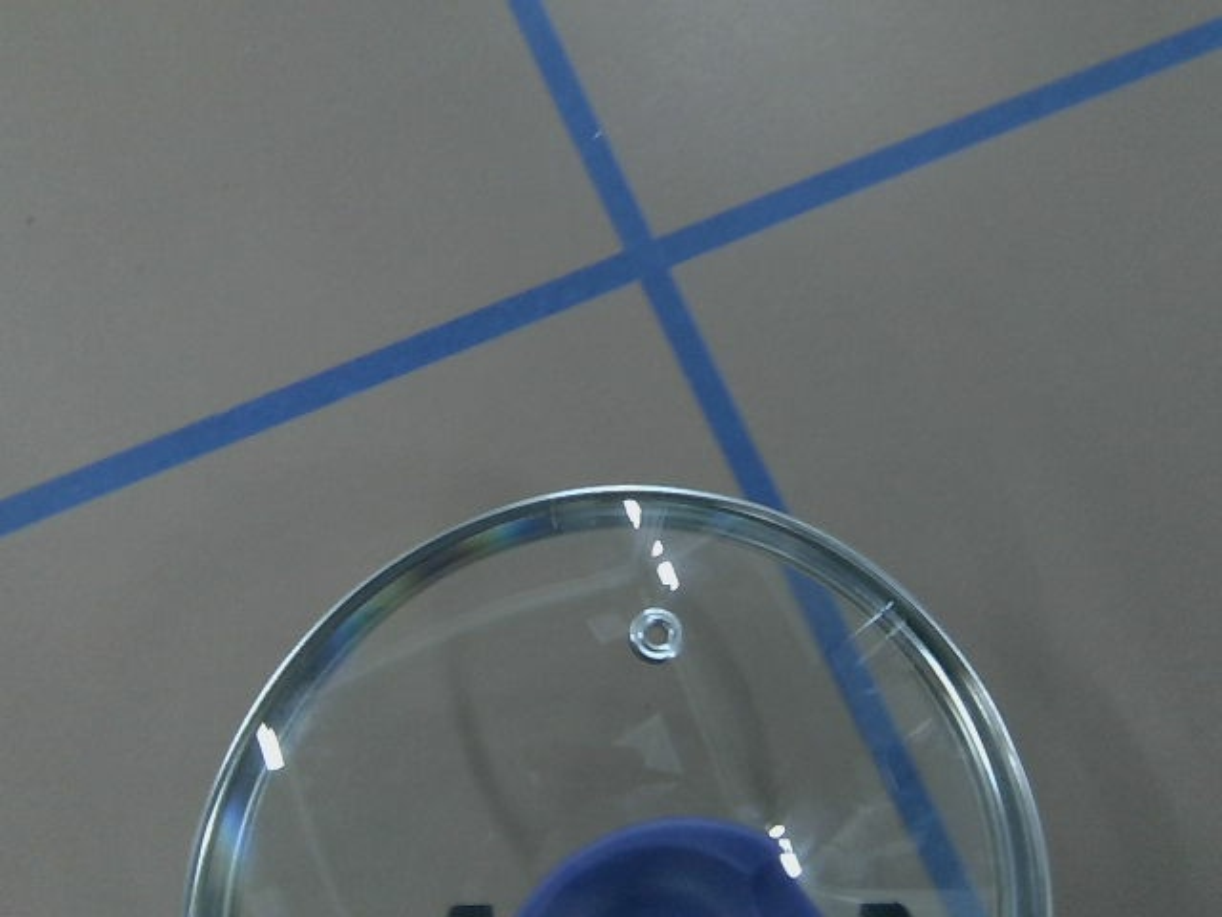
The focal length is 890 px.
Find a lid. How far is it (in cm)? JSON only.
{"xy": [613, 702], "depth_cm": 24.9}
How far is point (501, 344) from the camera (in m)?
0.27
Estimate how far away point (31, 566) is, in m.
0.25
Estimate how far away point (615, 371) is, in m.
0.27
